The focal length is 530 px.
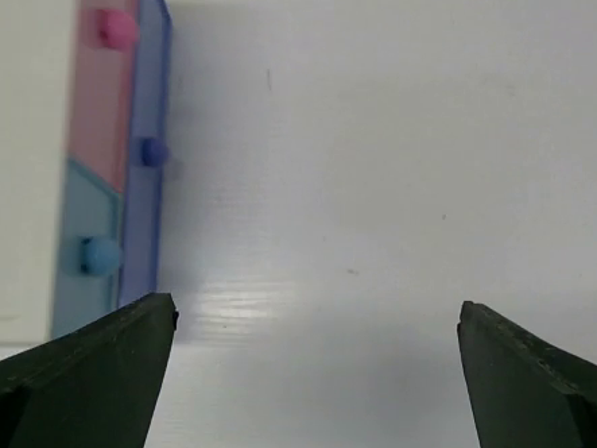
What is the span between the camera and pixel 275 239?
0.363m

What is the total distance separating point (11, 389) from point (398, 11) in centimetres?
38.1

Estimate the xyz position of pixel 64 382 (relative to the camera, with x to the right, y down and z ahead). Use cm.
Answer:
(-4.0, 2.7, 9.3)

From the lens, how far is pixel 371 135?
37.7 centimetres

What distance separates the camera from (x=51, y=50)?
0.698ft

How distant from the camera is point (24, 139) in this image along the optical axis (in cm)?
20.6

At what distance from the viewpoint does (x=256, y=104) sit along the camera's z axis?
0.380 meters

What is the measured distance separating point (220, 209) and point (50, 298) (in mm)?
177

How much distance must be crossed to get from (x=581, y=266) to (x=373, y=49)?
0.216 metres

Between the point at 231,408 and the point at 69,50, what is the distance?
23.1 cm

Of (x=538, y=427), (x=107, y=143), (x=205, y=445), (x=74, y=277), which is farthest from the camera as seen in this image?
(x=205, y=445)

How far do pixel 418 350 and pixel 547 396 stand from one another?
276 mm

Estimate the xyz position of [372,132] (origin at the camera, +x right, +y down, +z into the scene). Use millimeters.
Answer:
(53, -64, 378)

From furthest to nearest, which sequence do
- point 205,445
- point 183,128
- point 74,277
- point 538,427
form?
point 183,128 > point 205,445 > point 74,277 > point 538,427

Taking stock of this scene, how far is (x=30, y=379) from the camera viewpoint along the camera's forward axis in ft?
0.286

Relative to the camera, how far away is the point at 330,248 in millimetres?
362

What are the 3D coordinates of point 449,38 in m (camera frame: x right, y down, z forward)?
(0.112, -0.137, 0.392)

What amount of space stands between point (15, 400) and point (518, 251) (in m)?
0.346

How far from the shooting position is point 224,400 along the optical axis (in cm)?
34.4

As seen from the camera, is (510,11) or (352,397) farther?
(510,11)

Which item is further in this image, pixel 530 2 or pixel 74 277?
pixel 530 2

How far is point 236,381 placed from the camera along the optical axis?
0.346 metres

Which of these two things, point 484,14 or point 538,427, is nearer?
point 538,427
